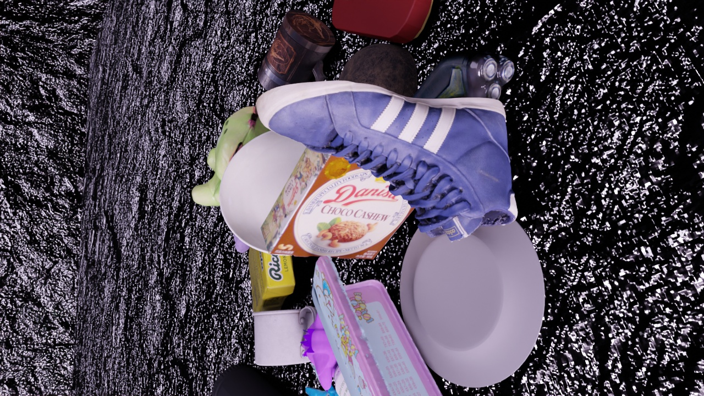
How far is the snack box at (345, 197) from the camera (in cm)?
54.2
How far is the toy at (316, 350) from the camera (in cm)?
58.7
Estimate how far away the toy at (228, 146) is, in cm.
84.7
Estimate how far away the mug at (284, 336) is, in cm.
66.6
